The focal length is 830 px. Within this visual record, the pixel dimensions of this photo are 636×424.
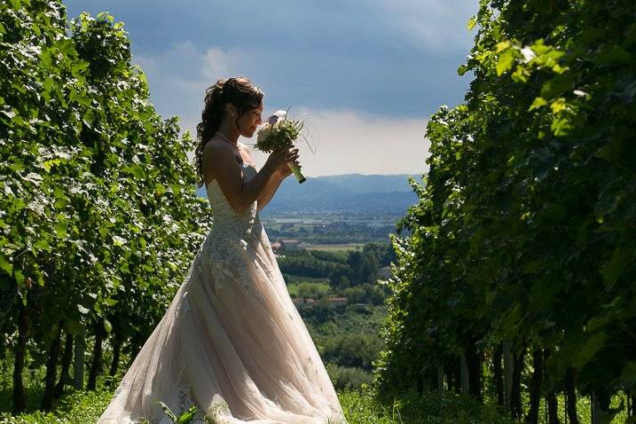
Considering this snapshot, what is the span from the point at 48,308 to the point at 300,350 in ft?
23.9

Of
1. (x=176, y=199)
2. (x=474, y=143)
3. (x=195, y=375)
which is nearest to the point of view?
(x=195, y=375)

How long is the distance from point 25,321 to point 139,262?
124 inches

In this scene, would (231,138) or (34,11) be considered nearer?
(231,138)

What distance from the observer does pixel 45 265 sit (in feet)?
40.2

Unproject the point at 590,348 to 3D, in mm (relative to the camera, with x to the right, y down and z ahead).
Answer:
(1208, 604, 3677)

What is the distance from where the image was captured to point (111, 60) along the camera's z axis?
16402 millimetres

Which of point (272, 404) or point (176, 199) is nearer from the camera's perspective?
point (272, 404)

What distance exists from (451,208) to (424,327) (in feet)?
31.5

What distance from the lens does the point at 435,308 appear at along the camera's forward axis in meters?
14.6

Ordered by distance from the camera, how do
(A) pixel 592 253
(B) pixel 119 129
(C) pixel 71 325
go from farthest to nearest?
(B) pixel 119 129 > (C) pixel 71 325 > (A) pixel 592 253

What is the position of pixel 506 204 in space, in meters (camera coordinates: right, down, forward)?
(1.20, -0.05, 5.32)

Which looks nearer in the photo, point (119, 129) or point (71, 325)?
point (71, 325)

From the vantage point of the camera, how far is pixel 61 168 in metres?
12.0

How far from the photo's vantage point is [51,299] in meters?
12.6

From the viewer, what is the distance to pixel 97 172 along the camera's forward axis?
49.1 feet

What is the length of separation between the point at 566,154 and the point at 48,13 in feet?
28.9

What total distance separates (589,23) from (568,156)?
2.04 feet

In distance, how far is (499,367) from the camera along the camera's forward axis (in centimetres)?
1744

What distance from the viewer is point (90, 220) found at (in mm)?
12687

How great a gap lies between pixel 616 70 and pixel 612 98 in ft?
1.23

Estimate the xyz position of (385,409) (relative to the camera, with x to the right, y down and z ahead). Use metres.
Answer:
(0.73, 2.12, 8.93)

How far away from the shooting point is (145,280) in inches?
659
